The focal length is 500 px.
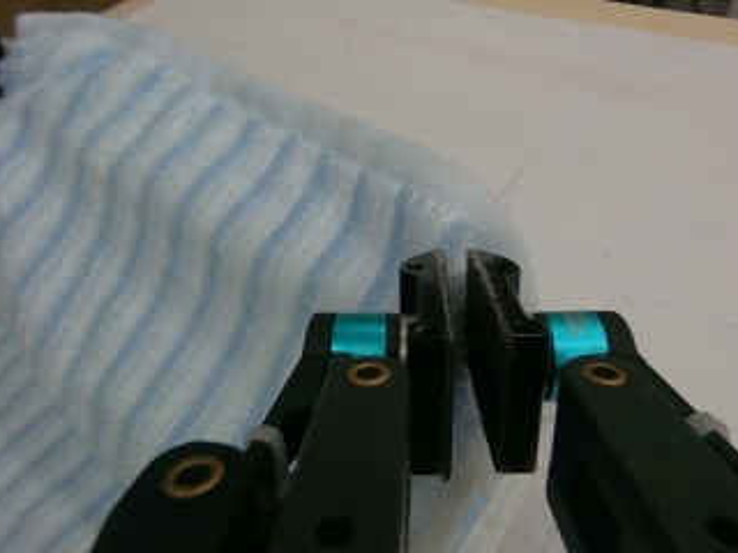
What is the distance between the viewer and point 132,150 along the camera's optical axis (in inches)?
6.92

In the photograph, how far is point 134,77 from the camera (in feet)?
0.615

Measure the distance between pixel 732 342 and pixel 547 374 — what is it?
0.146m

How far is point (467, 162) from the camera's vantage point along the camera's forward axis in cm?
26.9

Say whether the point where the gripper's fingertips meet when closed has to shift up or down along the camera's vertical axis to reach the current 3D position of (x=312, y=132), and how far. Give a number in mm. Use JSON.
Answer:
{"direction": "up", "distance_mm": 51}

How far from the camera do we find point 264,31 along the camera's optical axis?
1.408 ft

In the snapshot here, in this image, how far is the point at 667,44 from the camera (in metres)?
0.300

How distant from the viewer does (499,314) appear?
8.1cm

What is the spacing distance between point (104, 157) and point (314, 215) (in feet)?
0.288

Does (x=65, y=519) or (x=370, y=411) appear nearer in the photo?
(x=370, y=411)

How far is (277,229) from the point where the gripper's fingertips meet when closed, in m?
0.057

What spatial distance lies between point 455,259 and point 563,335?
3.9cm

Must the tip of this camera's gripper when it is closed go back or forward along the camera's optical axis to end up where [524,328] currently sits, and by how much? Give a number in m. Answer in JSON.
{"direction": "back", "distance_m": 0.034}

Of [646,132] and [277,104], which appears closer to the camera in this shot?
[277,104]

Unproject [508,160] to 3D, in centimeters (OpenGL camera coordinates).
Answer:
(7.5, 6.2, -26.4)

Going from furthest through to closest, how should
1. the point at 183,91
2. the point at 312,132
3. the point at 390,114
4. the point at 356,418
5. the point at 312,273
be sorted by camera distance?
the point at 390,114 > the point at 183,91 > the point at 312,132 > the point at 312,273 > the point at 356,418

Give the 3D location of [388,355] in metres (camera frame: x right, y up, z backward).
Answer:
(0.003, -0.013, -0.080)

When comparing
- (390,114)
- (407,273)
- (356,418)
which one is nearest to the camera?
(356,418)

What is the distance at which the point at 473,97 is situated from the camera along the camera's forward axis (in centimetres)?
30.6

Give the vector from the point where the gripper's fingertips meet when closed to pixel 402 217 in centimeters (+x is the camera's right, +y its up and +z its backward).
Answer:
(-0.8, 2.1, -1.2)

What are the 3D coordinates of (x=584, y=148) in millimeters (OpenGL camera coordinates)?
(114, 68, -257)

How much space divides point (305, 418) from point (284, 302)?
0.238 feet

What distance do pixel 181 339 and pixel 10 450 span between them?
0.356 ft

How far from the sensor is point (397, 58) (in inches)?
13.97

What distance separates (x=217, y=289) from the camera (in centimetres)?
16.1

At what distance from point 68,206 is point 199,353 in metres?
0.074

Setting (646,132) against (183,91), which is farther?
(646,132)
